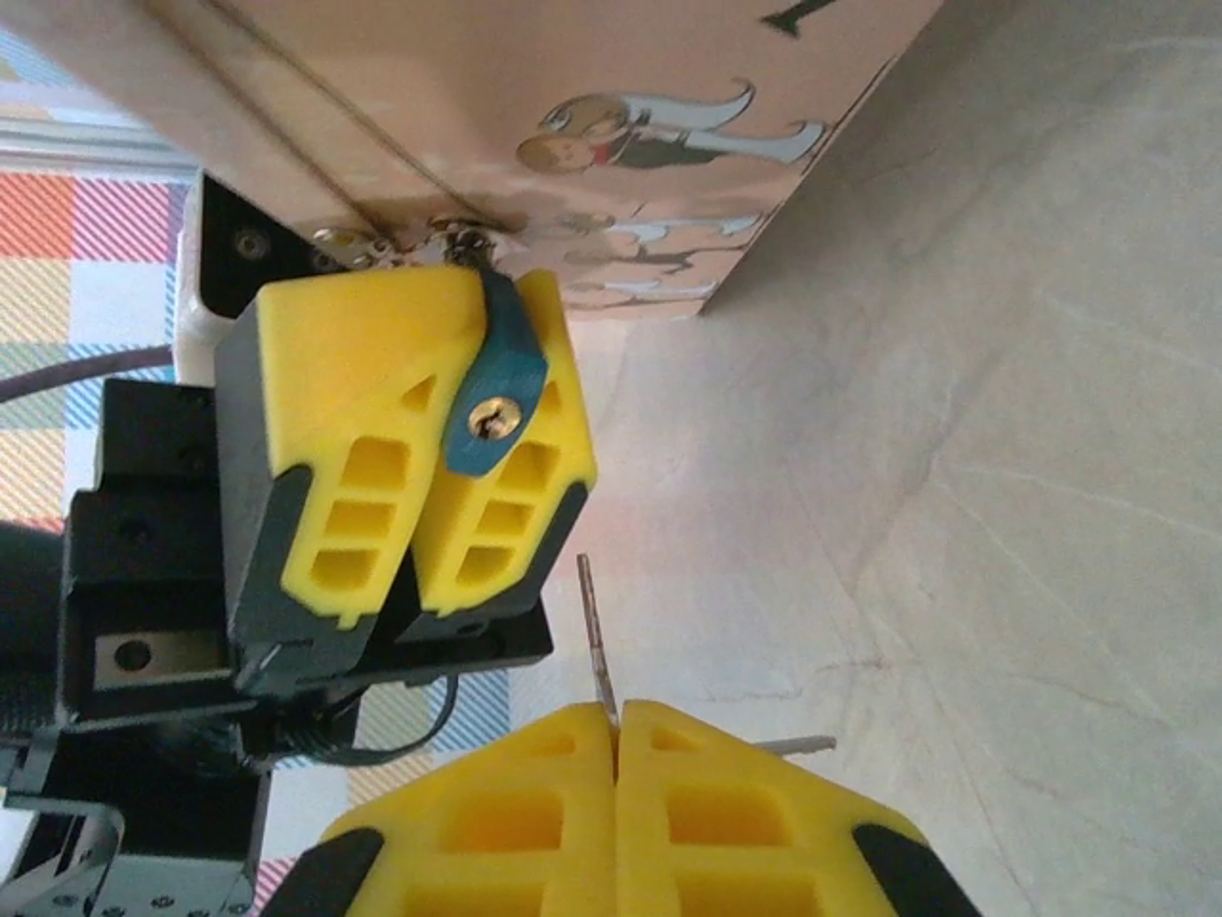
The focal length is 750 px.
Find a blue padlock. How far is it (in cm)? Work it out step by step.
Position in the image: (491, 392)
Edge pixels: (482, 474), (517, 290)
Size in pixels = √((517 - 482)² + (474 - 290)²) = 187 px
Real size ≈ 3.0 cm
Distance from the camera = focal length × real size / size in pixels = 750 × 3.0 / 187 = 12.0 cm
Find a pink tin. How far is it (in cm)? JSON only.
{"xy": [575, 98], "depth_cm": 8.9}
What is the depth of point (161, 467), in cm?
15.1
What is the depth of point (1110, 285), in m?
0.104
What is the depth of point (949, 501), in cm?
13.5
